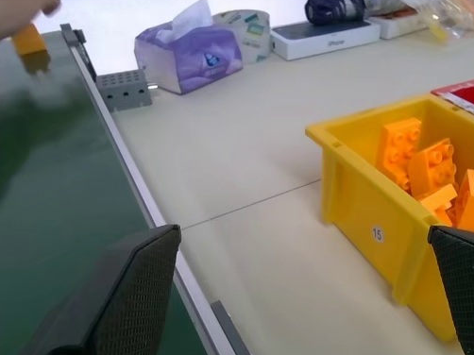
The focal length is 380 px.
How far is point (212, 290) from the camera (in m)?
0.25
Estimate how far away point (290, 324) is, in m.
0.23
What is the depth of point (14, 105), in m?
0.33
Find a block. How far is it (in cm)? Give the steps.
Location: (431, 169)
Edges: (409, 174), (453, 163)
Size in the image = √((453 - 409)² + (174 - 163)²) = 45 px
True size ≈ 3.3 cm
Distance = focal length · true size / size in the image = 380 · 3.3 / 45 = 27.9 cm
